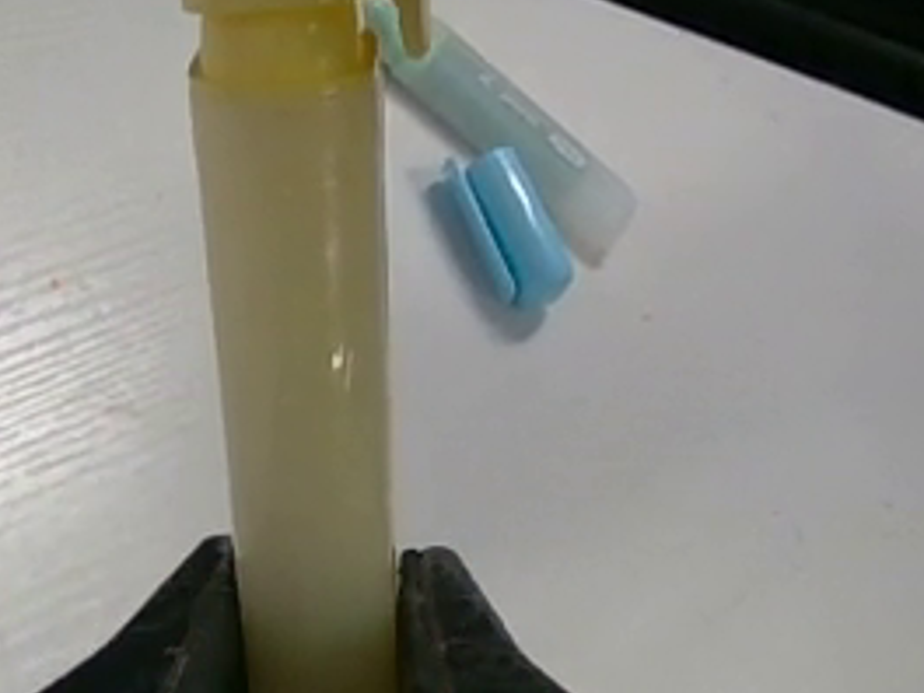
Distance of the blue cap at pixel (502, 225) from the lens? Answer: 13.9in
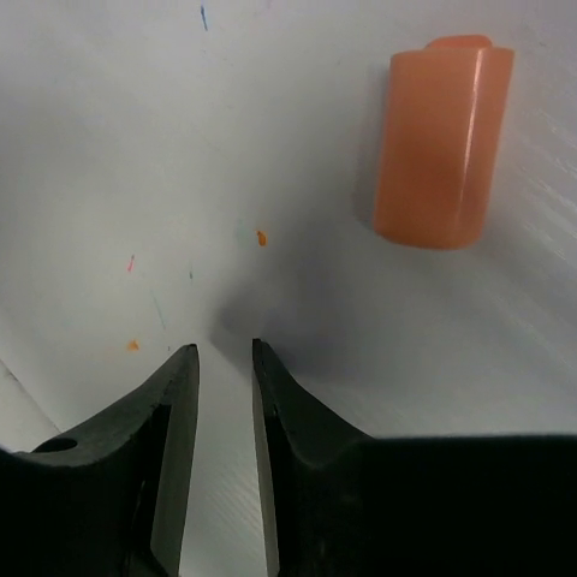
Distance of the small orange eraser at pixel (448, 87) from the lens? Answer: 3.8in
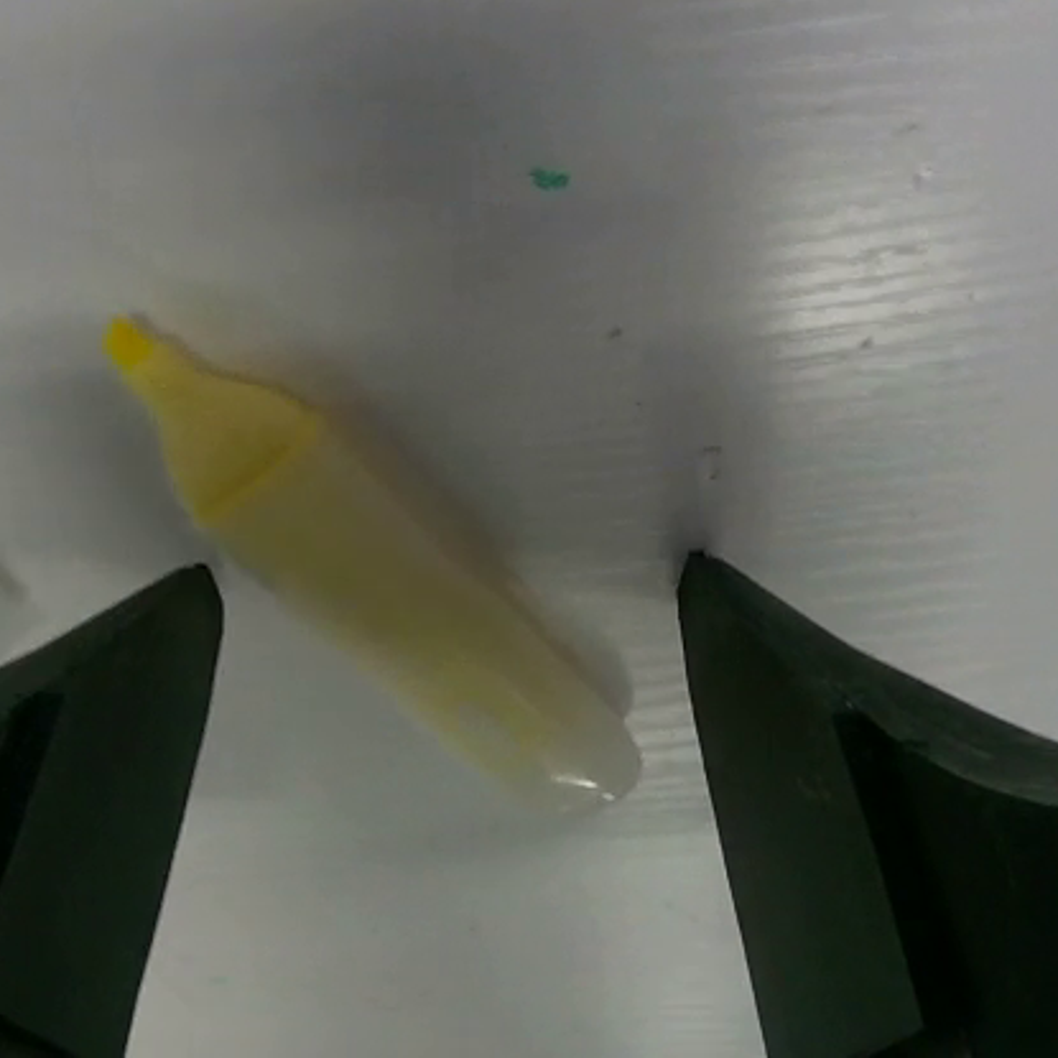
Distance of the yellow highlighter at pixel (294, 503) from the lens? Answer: 5.4in
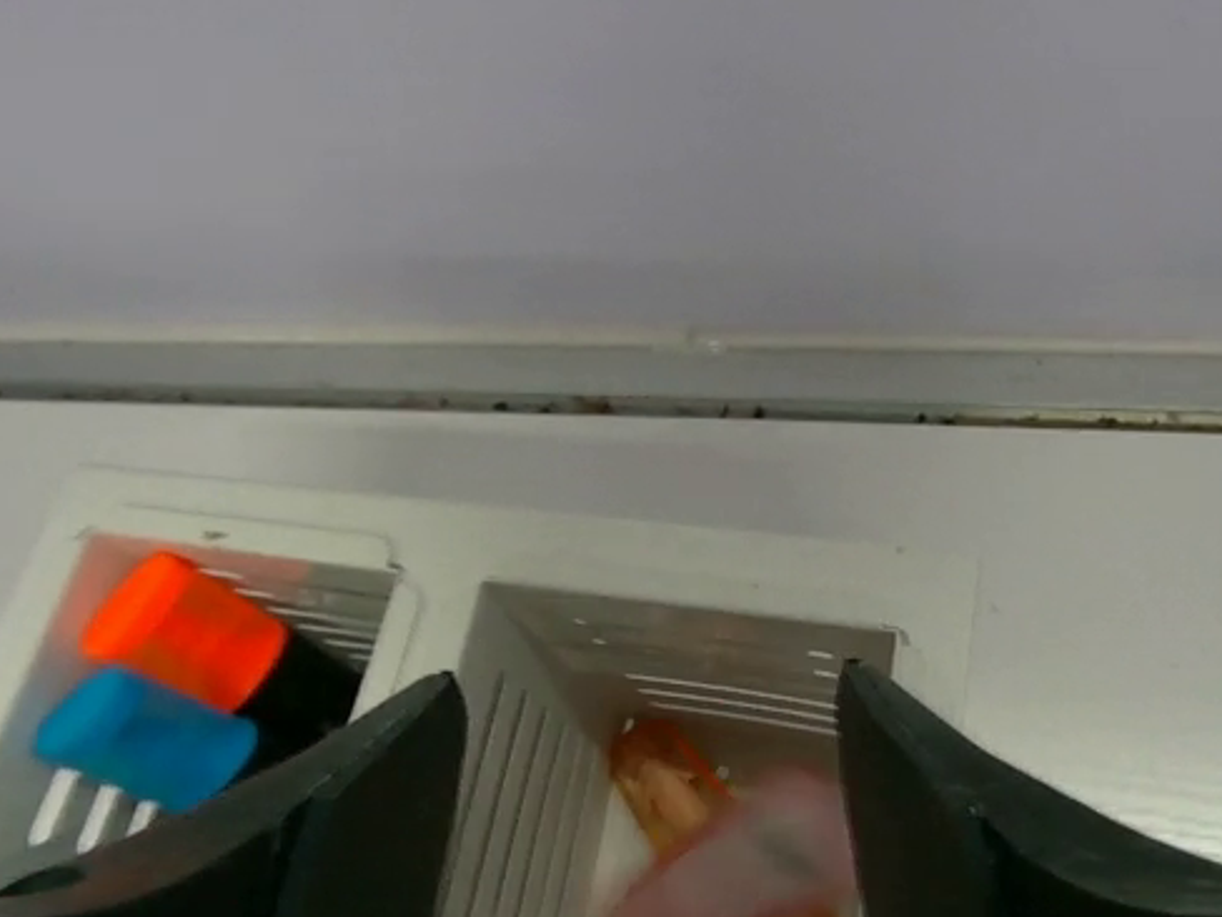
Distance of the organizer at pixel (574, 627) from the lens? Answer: 7.5in
